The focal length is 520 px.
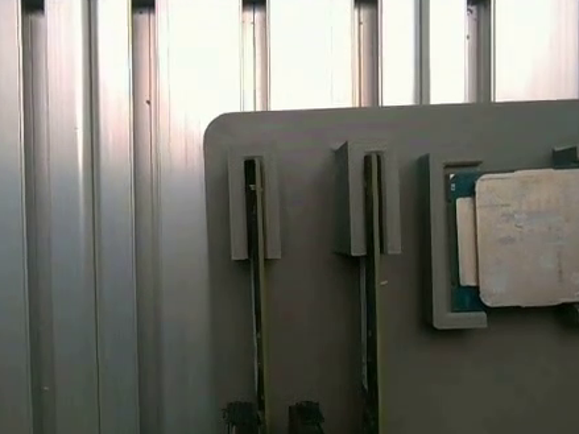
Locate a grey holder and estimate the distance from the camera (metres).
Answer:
(319,356), 0.179 metres

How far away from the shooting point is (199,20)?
18.8 centimetres

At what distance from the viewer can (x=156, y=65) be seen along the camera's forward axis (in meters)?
0.188

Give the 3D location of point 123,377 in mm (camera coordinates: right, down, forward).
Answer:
(-61, 59, 183)

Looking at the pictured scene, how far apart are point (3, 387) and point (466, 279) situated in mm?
168

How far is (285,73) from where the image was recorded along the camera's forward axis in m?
0.190

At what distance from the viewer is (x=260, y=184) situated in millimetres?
158

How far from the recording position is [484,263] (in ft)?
0.561

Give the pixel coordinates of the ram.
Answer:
(261,315)

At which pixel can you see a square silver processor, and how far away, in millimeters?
[534,238], 172 millimeters

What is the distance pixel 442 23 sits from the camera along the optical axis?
0.194m

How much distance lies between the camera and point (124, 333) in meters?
0.184

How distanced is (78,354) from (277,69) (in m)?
0.127

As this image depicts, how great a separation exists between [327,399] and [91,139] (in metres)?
0.126

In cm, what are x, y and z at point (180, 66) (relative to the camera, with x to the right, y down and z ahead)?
(-4.0, -5.4, 18.7)

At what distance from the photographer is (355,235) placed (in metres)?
0.161

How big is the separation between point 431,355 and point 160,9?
15.6 cm
